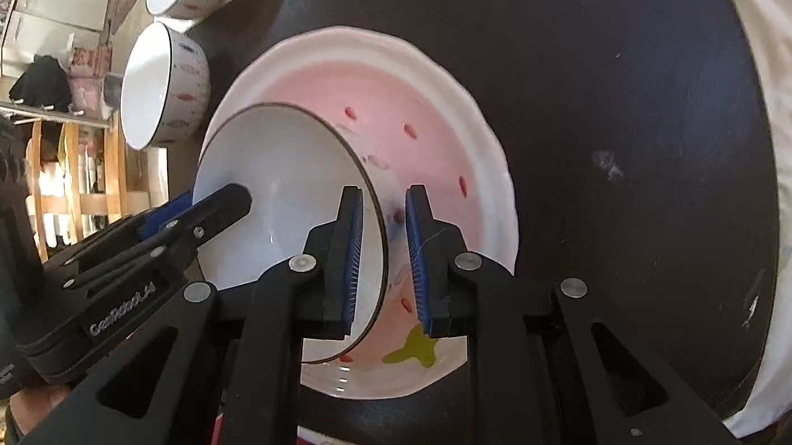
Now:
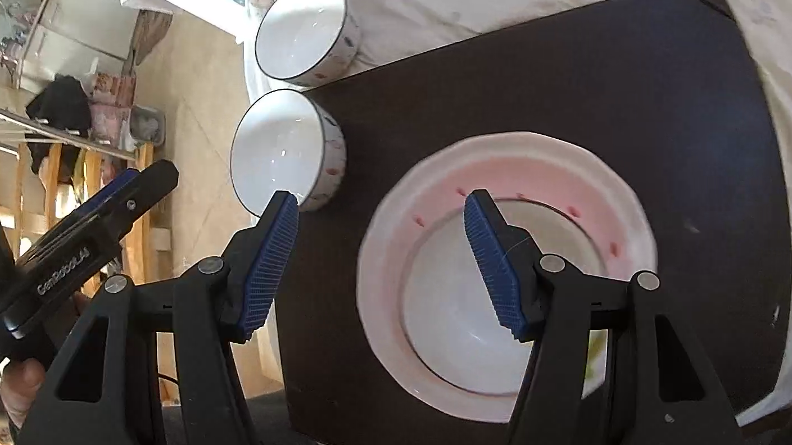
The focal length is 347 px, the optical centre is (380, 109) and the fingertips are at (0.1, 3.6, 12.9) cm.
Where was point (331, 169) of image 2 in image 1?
[183, 94]
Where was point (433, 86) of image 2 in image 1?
[287, 0]
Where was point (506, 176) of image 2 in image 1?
[334, 87]
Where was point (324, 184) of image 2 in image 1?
[175, 109]
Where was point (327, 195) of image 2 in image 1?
[188, 122]
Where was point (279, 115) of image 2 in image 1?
[162, 53]
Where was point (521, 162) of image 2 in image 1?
[352, 69]
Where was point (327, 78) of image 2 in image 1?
[203, 9]
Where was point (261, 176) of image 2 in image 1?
[149, 112]
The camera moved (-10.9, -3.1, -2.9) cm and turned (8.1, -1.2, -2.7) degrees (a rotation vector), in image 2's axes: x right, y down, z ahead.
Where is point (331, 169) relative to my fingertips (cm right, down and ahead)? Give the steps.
In image 1: (183, 94)
Lens distortion: too large to triangulate
Estimated depth ≈ 26.7 cm
Right of the camera ≈ -3.9 cm
Down from the camera ≈ 4.7 cm
Offset = (right, down, depth) − fingertips = (-3.9, 4.7, 26.7) − (0.1, 3.6, 12.9) = (-4.0, 1.1, 13.8) cm
If I closed now, would that point be between the fingertips? no
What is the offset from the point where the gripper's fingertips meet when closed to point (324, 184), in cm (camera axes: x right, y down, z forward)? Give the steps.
In image 1: (175, 109)
Lens distortion: too large to triangulate
Estimated depth ≈ 26.3 cm
Right of the camera ≈ -4.4 cm
Down from the camera ≈ 5.8 cm
Offset = (right, down, depth) − fingertips = (-4.4, 5.8, 26.3) − (0.1, 3.6, 12.9) = (-4.5, 2.2, 13.4) cm
If I closed now, would that point be between the fingertips? no
